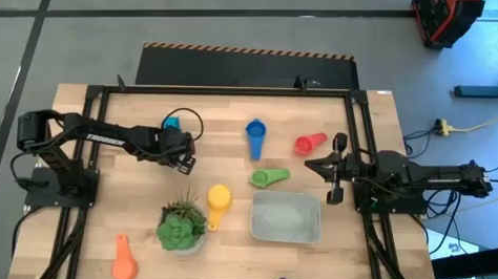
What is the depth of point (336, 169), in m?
0.883
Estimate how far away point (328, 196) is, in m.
0.889
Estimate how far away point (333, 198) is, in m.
0.834
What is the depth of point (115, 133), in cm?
76.7
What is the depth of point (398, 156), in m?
0.796
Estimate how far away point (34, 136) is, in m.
0.678
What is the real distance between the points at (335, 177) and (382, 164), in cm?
12.5
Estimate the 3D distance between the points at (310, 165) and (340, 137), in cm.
10.8
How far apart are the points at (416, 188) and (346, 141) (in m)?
0.257
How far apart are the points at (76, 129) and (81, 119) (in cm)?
3.1
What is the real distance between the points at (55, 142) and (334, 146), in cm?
70.4
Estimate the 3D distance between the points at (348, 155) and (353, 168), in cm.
3.4
